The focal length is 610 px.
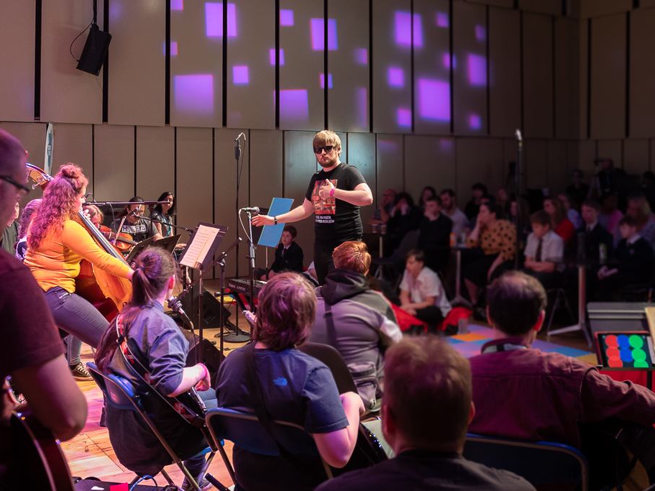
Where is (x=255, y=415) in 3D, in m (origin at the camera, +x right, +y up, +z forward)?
(-0.21, -0.50, 1.78)

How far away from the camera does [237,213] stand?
4.84 meters

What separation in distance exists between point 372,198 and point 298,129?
1434 mm

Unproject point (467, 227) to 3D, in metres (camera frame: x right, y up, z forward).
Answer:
(1.80, 0.23, 7.85)

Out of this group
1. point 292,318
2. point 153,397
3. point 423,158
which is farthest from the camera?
point 423,158

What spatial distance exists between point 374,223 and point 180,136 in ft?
5.92

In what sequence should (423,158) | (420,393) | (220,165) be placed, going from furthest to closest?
1. (423,158)
2. (220,165)
3. (420,393)

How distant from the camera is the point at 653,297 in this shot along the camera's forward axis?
21.4ft

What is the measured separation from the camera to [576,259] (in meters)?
5.97

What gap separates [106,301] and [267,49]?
98.4 inches

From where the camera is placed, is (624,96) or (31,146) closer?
(31,146)

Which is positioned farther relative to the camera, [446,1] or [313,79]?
[446,1]

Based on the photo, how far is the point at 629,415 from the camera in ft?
5.77

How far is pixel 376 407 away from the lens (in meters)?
2.93

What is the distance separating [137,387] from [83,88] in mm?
3422

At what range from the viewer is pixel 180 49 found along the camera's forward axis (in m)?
5.09

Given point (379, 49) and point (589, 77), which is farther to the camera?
point (589, 77)

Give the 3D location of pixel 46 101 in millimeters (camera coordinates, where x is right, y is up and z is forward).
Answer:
(-2239, 1145, 4853)

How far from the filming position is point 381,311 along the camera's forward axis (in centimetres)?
296

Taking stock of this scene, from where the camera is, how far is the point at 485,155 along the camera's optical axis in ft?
26.9

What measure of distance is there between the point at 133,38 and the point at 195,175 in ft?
4.09

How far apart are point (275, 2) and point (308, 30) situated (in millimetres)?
366

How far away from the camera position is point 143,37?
5.04 m
